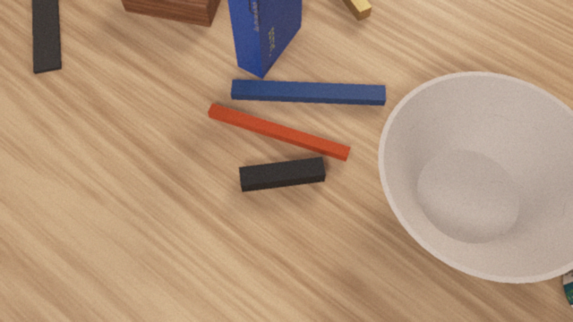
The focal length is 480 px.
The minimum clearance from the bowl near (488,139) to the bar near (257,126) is 4 cm.
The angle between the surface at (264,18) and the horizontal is 90°.
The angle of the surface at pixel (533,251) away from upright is 34°.
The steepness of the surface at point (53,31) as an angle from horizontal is 1°.
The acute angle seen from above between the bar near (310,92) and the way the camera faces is 87°.
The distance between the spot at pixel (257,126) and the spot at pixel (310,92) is 5 cm.
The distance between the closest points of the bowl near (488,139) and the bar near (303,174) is 5 cm.
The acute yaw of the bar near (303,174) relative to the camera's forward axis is 82°.
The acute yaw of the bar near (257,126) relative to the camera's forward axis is 70°.
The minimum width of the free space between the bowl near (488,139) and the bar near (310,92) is 4 cm.
